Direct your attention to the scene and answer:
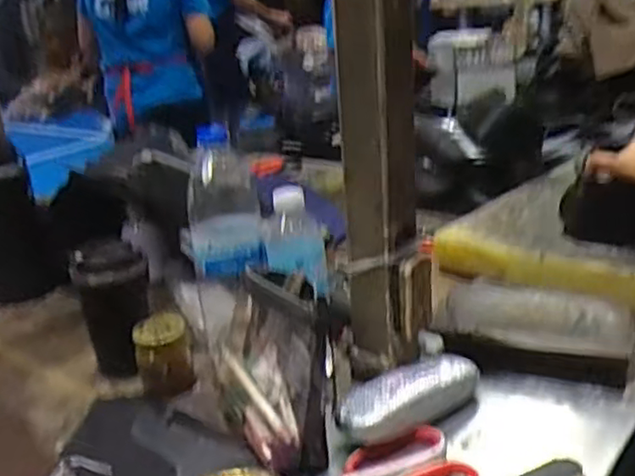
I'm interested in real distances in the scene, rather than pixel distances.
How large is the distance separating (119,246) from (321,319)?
0.29 metres

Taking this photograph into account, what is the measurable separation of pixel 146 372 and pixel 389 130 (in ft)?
1.24

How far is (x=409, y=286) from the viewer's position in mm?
626

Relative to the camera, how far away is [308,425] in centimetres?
57.8

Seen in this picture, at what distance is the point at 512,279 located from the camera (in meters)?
0.87

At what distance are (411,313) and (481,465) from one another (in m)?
0.15

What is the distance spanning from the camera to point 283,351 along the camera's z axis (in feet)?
2.08

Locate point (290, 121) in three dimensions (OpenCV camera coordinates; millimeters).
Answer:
(-62, -267, 1552)

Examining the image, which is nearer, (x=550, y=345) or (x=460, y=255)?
(x=550, y=345)

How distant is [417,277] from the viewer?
2.072 ft

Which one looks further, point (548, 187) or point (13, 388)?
point (548, 187)

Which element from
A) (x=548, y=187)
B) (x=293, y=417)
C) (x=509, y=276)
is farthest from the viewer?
(x=548, y=187)

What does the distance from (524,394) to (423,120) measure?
66.0 centimetres

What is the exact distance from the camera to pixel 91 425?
0.69 meters

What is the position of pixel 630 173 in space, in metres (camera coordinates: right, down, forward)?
(0.365, -0.076, 0.791)

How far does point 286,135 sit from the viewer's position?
158.3 cm

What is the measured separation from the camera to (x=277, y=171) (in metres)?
1.35

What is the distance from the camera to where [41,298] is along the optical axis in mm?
1020

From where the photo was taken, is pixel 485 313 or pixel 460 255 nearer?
pixel 485 313

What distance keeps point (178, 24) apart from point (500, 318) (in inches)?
68.63

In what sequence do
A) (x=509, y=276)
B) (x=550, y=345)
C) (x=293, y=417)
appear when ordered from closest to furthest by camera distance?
(x=293, y=417) < (x=550, y=345) < (x=509, y=276)

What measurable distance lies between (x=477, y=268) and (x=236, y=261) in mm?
345

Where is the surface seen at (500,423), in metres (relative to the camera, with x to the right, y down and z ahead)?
(0.169, 0.172, 0.626)
